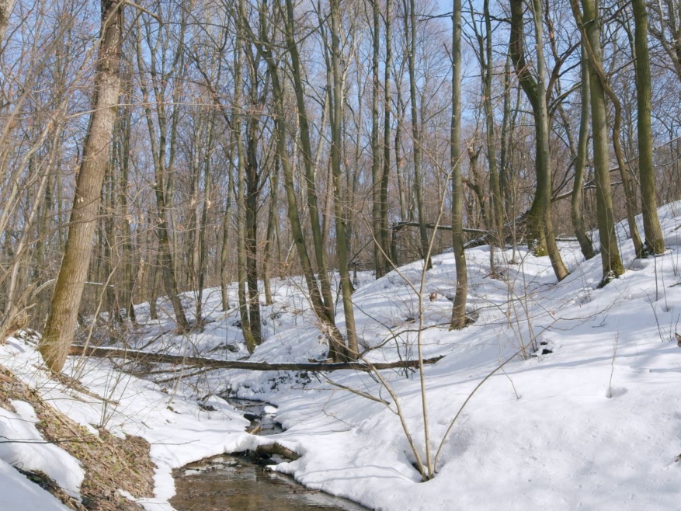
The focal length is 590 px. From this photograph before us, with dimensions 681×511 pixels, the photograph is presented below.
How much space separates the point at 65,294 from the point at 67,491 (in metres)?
3.67

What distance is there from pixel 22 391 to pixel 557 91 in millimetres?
12205

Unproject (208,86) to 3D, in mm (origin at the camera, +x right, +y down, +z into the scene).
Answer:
(-1790, -2303, 8099)

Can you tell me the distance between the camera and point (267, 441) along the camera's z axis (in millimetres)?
6934

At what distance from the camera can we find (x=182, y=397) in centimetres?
924

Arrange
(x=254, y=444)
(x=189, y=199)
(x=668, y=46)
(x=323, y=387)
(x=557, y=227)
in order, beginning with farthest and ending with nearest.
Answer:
(x=557, y=227), (x=189, y=199), (x=668, y=46), (x=323, y=387), (x=254, y=444)

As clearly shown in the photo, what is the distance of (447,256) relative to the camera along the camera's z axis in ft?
45.7

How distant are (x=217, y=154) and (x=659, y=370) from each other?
16.9 m

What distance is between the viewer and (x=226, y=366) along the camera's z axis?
31.6 feet

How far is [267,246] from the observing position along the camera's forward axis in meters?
19.1

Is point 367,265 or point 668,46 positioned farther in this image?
point 367,265

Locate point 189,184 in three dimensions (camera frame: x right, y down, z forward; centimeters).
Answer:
(-472, -224, 1879)

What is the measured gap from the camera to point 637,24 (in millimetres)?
7739

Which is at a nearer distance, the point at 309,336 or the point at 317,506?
the point at 317,506

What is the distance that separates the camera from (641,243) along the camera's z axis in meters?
8.18

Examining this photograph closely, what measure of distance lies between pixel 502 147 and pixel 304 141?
23.0ft

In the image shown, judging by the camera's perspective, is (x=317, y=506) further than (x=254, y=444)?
No

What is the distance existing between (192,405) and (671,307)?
21.6 feet

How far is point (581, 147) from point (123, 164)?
42.9ft

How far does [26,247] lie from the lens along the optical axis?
5289 mm

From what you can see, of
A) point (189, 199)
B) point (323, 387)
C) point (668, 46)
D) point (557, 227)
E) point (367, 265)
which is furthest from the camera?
point (367, 265)

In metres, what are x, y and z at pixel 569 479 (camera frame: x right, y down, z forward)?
(1.75, 1.71, 4.42)

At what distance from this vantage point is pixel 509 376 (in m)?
6.27
